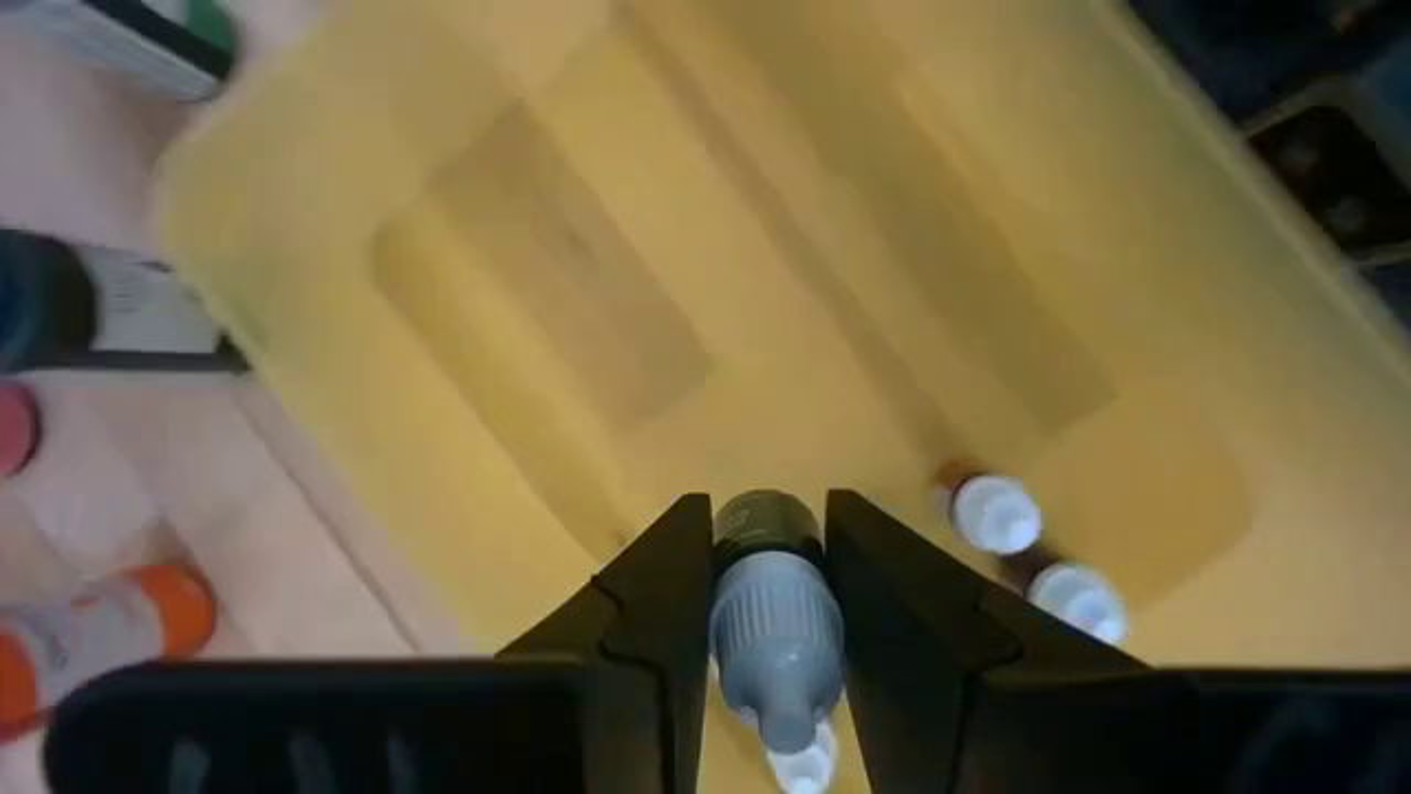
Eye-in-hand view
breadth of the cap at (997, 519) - 0.9 inches.
